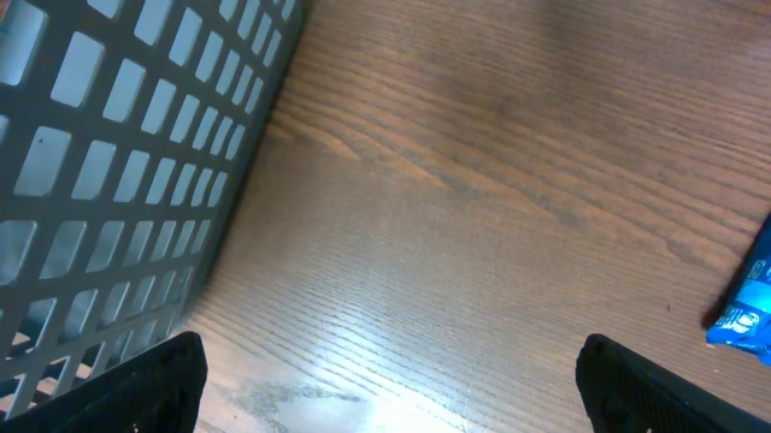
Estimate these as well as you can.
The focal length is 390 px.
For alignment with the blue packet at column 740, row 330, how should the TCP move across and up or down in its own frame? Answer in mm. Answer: right 242 millimetres, down 114 millimetres
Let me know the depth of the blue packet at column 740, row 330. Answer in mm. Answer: approximately 266 millimetres
